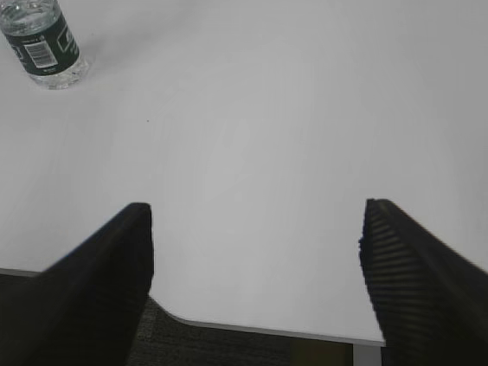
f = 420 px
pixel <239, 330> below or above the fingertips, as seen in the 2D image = Below
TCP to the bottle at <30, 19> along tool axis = 13 inches
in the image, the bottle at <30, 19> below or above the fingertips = Above
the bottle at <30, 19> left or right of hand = Left
